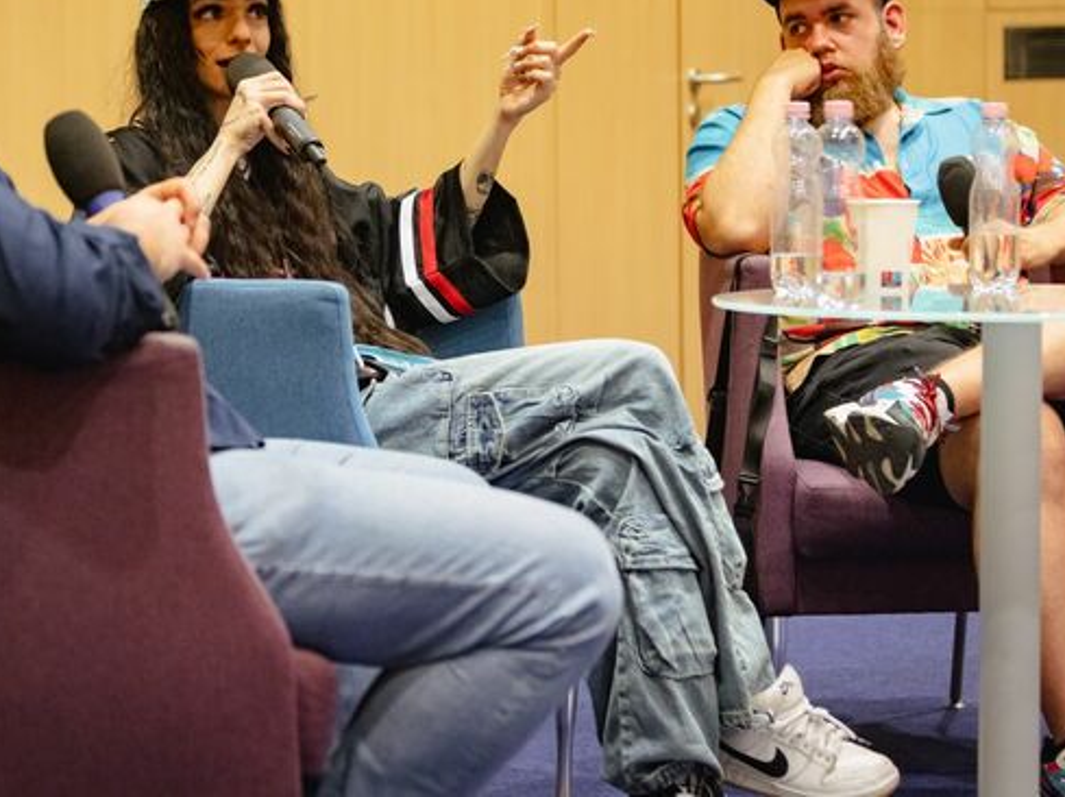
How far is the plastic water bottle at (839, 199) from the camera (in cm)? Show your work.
Opposite edges: (841, 99), (844, 302)
Actual span: about 30.2 cm
Span in the image = sqrt((844 - 841)^2 + (302 - 99)^2) = 203 px
Focal length: about 1950 px
Distance from the camera = focal length * actual span / span in the image = 1950 * 30.2 / 203 = 290.1 cm
